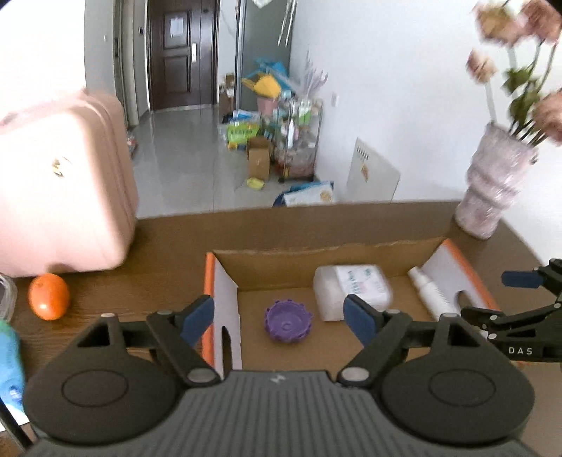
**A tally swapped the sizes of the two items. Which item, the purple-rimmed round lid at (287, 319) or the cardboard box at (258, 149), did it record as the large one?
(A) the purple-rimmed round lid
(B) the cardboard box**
(A)

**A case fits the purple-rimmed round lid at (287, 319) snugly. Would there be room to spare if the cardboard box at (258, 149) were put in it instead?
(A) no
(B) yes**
(A)

